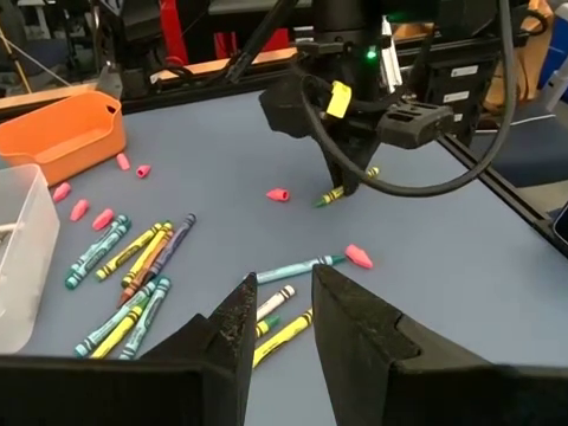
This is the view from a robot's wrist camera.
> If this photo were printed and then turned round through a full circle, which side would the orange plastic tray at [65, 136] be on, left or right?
left
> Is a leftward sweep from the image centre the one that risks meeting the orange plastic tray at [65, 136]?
yes
